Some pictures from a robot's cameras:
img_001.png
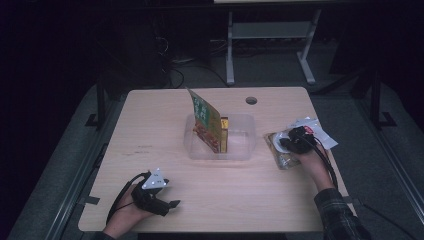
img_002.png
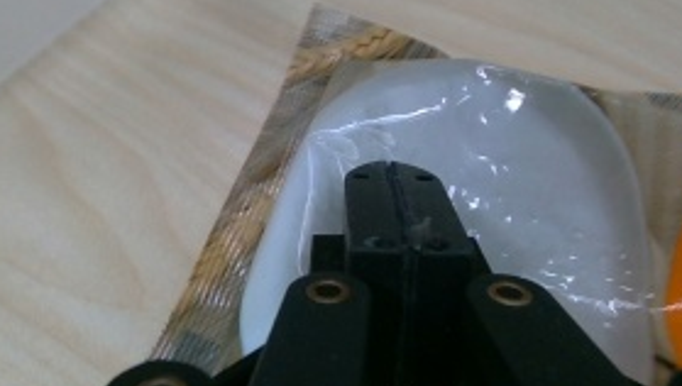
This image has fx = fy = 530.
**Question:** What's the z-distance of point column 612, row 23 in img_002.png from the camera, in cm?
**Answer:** 16.8

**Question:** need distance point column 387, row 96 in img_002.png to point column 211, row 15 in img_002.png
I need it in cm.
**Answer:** 7.0

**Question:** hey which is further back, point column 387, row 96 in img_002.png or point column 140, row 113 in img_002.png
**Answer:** point column 140, row 113 in img_002.png

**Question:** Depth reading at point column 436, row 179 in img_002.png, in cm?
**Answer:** 9.7

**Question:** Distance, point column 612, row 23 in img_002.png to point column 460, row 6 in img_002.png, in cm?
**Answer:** 4.9

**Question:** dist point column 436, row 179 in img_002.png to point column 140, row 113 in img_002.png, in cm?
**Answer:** 9.1

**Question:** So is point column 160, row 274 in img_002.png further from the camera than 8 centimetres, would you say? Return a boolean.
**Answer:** True

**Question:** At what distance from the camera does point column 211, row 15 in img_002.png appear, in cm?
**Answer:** 16.1

